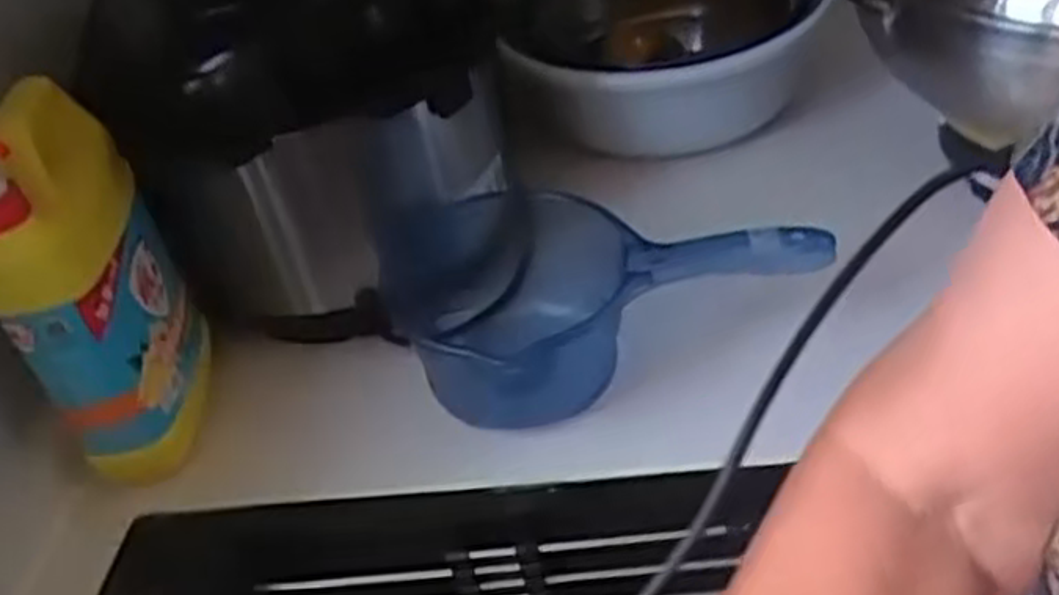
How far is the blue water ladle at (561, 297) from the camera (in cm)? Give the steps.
Endpoints: (390, 323), (836, 251)
True size ≈ 30.7 cm
Size in the image = √((836 − 390)² + (323 − 251)²) = 452 px
Focal length ≈ 1030 px
Distance = focal length × true size ÷ size in the image = 1030 × 30.7 ÷ 452 = 70.0 cm
